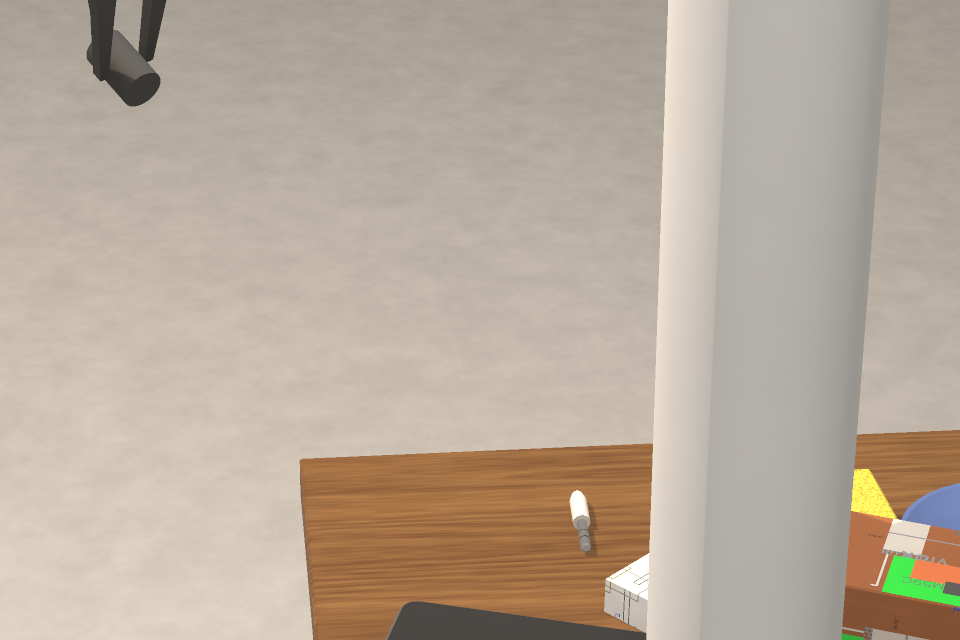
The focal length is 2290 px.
What distance is the plug at (581, 518) from the camera at?
Answer: approximately 5 ft
Which object, the cap at (129, 72) or the spot at (383, 162), has more distance to the camera?
Answer: the spot at (383, 162)
Checking: how far is the spot at (587, 639) from my camera right now?
Answer: approximately 4 ft
Give me the depth of the spot at (956, 495).
Answer: approximately 5 ft
what depth is the spot at (599, 73) at
Answer: approximately 13 ft
Which is nearer to us in this shot, the spot at (440, 621) or the spot at (641, 425)?
Answer: the spot at (440, 621)
